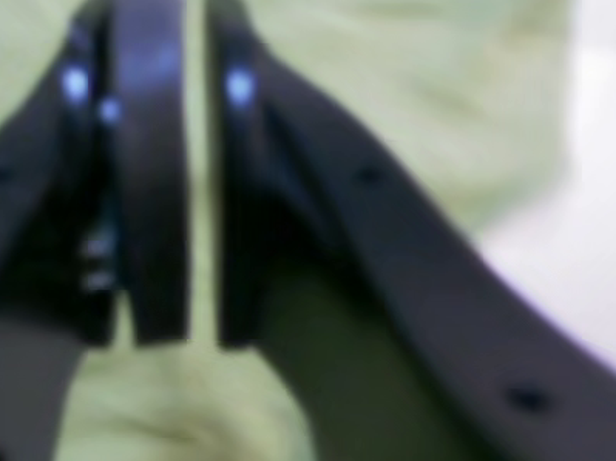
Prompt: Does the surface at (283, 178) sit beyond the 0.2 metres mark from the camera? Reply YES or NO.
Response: NO

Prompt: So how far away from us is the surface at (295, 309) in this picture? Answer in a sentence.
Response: The camera is 0.093 metres from the surface at (295, 309).

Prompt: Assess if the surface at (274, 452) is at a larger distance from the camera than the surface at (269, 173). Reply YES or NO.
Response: YES

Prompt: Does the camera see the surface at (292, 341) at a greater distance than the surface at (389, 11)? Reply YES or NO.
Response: NO

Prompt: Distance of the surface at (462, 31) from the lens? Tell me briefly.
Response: Maybe 0.250 metres.

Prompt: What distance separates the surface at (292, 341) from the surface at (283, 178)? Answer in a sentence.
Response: It's about 0.019 metres.

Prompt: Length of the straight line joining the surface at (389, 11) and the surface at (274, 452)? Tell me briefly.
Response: Around 0.126 metres.

